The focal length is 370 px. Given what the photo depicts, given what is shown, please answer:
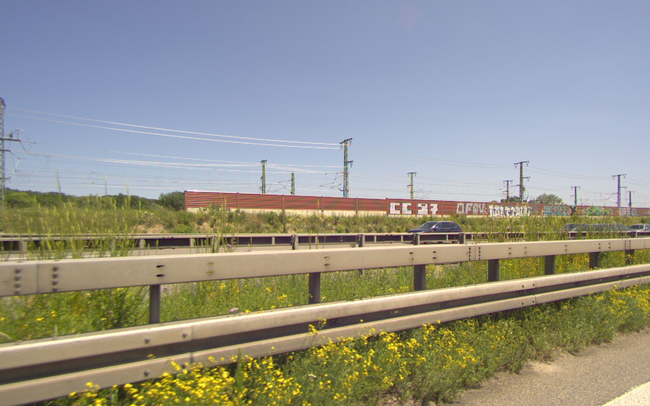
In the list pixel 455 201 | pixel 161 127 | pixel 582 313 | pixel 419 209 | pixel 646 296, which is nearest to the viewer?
pixel 582 313

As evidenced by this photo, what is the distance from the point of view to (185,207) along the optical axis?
3420 cm

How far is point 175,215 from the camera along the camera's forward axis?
31508 mm

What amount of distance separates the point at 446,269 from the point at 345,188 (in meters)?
49.6

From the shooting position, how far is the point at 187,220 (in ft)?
96.8

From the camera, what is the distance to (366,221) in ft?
138

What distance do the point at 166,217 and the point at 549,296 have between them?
29514 mm

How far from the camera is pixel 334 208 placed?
142ft

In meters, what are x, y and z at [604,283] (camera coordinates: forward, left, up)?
(5.36, -4.07, -1.13)

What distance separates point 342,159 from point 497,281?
5258 centimetres

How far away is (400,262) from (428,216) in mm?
46178

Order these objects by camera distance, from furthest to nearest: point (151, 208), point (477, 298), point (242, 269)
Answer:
point (151, 208)
point (477, 298)
point (242, 269)

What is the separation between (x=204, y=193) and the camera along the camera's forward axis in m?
35.1

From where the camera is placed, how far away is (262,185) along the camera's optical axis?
246 ft

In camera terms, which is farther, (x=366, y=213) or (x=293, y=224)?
(x=366, y=213)

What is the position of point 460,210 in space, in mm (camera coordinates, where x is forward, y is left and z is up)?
(50813, -18600, -990)

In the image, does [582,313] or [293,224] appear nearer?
[582,313]

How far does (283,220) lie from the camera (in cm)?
3342

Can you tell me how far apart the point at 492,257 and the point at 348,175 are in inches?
2053

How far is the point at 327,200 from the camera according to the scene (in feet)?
141

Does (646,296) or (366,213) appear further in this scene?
(366,213)

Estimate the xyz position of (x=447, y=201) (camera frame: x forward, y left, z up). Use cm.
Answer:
(5380, -1778, 21)

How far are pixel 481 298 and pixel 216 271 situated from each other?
2887 mm
